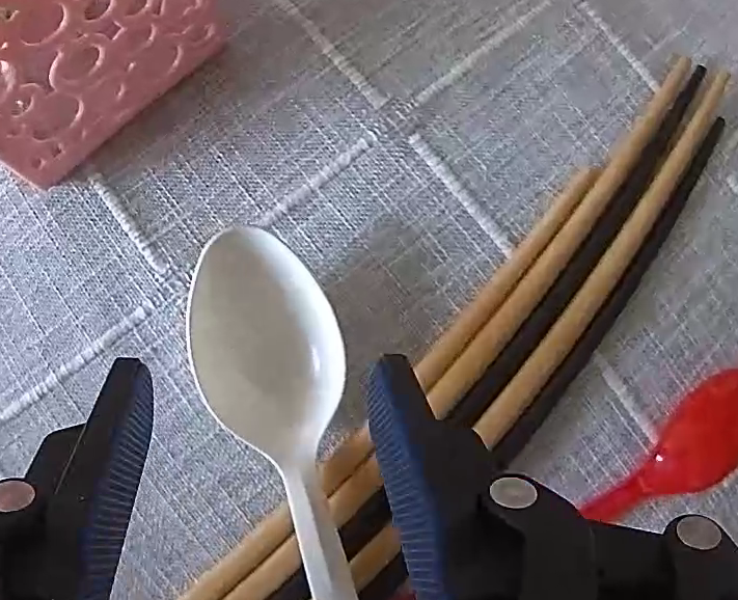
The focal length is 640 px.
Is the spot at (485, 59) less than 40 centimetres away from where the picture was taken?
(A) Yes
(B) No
(A) Yes
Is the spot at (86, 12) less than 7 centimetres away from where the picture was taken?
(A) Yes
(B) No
(B) No
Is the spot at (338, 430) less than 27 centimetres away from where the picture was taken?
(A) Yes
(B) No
(A) Yes
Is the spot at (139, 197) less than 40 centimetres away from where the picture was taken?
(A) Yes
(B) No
(A) Yes
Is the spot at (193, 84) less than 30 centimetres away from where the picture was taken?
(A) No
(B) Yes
(B) Yes
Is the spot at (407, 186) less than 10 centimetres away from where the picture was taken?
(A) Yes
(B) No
(B) No
